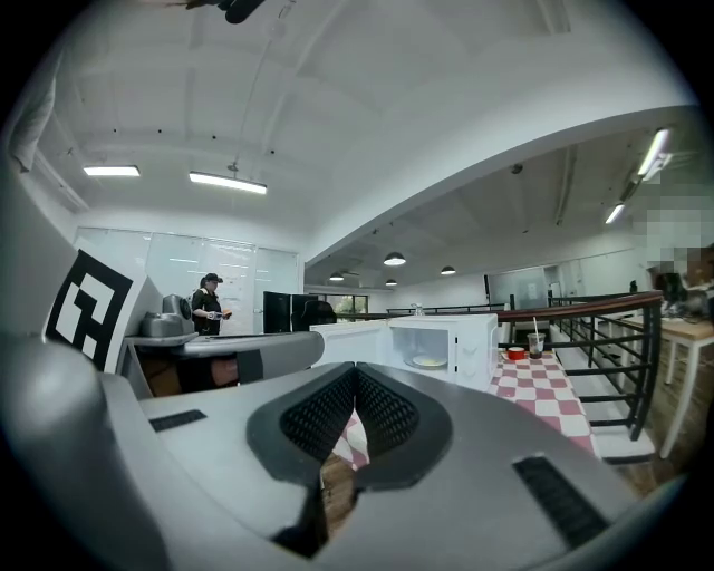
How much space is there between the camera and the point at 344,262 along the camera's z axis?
252.35 inches

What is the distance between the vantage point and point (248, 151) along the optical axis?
84.84 inches

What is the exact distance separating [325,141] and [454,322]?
320.2 cm

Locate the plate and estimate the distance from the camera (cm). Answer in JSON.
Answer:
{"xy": [428, 361], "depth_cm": 68.4}

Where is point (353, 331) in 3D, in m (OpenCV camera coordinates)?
(-0.023, 0.190, 0.648)

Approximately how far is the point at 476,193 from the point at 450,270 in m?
2.86

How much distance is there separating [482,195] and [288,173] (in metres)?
4.17

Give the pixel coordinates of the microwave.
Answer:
(446, 341)

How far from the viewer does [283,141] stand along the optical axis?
215.7 cm

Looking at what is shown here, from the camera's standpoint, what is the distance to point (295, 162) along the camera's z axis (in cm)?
262.5

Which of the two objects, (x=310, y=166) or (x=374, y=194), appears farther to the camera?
(x=310, y=166)

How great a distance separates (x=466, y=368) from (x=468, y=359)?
0.03 m

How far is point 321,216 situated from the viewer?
3.36 metres

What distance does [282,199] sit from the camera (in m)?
3.49

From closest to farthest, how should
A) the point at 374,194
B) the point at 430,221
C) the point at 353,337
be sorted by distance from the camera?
the point at 353,337, the point at 374,194, the point at 430,221

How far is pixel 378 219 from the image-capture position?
2.00m

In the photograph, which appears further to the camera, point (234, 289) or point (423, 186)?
point (234, 289)

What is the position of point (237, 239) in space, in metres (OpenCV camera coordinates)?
(-2.464, -0.903, 2.916)

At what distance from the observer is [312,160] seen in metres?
2.64
